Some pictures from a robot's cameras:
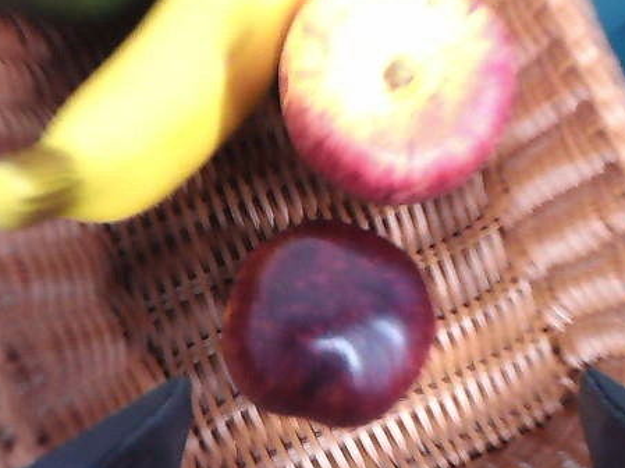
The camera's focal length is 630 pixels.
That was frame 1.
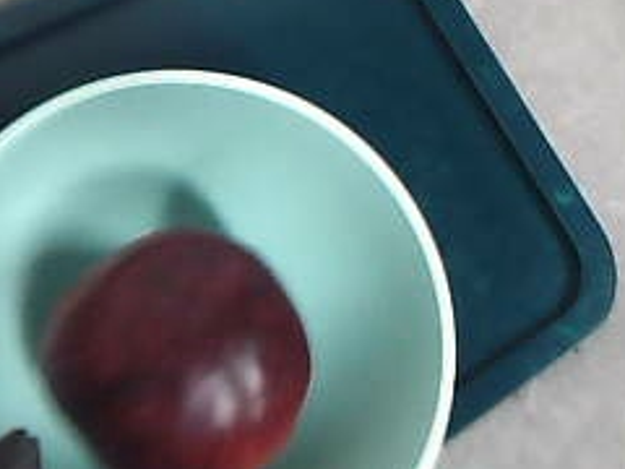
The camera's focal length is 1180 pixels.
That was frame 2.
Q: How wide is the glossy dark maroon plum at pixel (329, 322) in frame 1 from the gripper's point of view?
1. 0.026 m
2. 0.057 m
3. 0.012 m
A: 2.
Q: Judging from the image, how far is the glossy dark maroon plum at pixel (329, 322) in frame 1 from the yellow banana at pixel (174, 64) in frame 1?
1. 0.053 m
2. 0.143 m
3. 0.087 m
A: 3.
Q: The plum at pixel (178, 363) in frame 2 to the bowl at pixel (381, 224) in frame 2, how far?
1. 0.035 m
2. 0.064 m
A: 2.
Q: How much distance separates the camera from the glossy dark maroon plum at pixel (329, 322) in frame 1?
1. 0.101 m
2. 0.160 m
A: 2.
